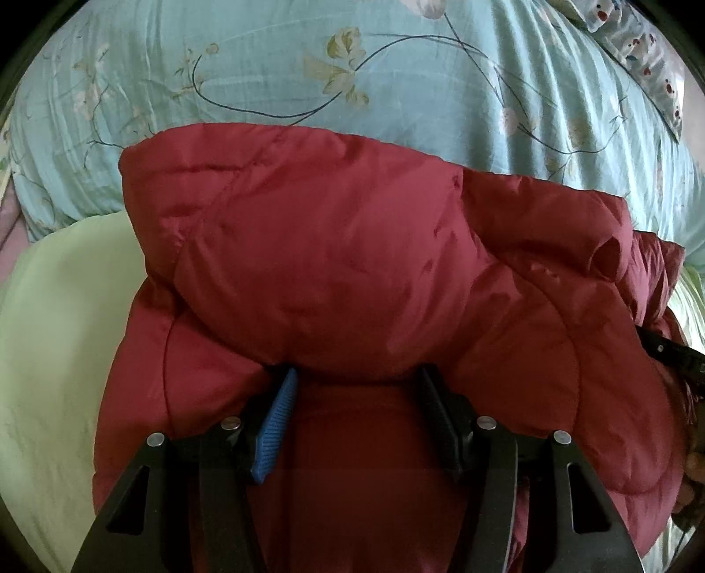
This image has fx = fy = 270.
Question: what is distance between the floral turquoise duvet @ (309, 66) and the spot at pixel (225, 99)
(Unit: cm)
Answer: Close to 5.7cm.

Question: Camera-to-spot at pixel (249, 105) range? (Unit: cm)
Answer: It's about 13.3cm away.

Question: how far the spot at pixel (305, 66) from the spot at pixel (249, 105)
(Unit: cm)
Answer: That's roughly 4.2cm.

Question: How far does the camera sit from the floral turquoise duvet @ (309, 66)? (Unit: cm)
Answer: Somewhere near 11.6cm.

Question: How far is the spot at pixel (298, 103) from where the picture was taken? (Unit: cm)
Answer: Close to 13.4cm.

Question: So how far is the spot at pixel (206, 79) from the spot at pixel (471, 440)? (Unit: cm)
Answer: 22.2cm

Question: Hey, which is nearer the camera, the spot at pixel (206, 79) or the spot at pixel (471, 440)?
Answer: The spot at pixel (471, 440) is nearer the lens.

